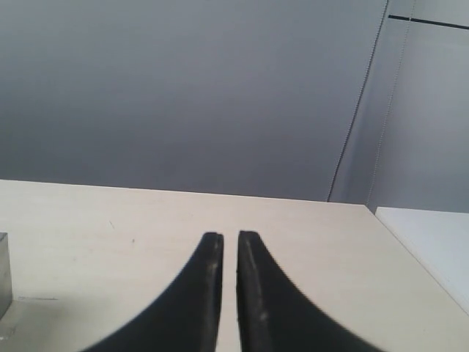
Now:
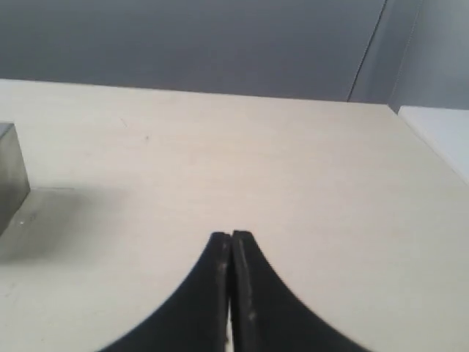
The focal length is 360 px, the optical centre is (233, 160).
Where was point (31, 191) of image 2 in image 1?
[13, 302]
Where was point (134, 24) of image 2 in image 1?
[128, 131]
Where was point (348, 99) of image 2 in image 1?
[328, 199]
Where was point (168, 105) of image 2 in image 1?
[156, 209]
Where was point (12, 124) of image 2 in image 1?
[5, 233]
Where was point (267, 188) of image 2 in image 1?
hidden
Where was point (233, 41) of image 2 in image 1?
[219, 146]
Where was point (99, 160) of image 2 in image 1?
[84, 267]
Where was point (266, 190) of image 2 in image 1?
hidden
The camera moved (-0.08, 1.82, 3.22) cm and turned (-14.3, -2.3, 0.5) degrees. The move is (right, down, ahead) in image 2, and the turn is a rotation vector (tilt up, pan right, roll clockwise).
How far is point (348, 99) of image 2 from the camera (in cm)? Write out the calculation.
Same point in image 1: (328, 199)
Lens distortion: small
Without the rotation = (328, 199) rotated by (14.3, 2.3, -0.5) degrees = (344, 108)
Shift in y = 108 − 99 = 9 px, too small to triangulate
Depth ≈ 100.5 cm
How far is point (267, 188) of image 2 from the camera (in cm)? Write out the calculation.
Same point in image 1: hidden, so can't triangulate
Depth ≈ 45.0 cm
